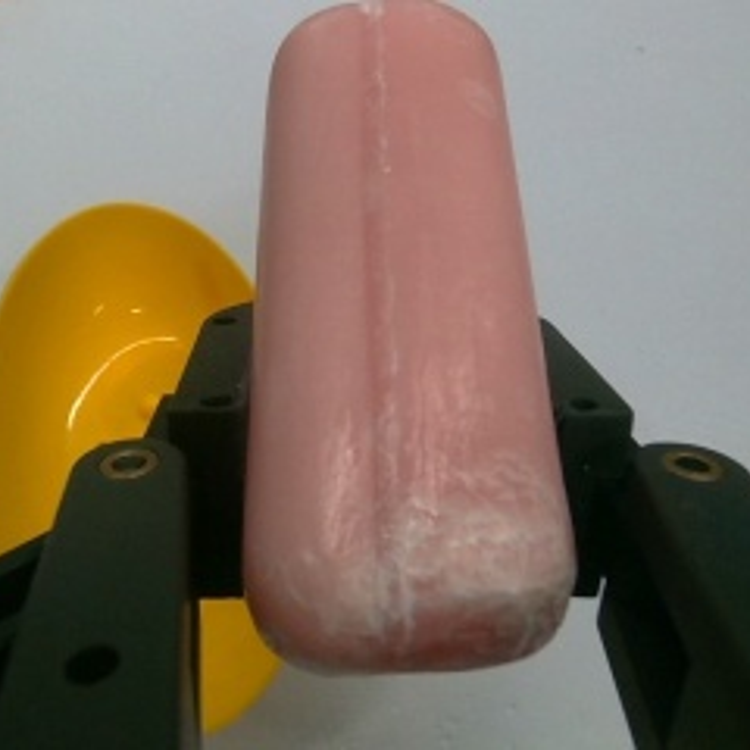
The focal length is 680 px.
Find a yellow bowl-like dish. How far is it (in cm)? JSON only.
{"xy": [123, 279], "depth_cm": 18.1}
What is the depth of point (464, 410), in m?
0.074
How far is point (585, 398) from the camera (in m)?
0.085
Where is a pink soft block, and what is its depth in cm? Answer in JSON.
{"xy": [414, 560], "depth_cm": 6.8}
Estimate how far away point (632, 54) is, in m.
0.295
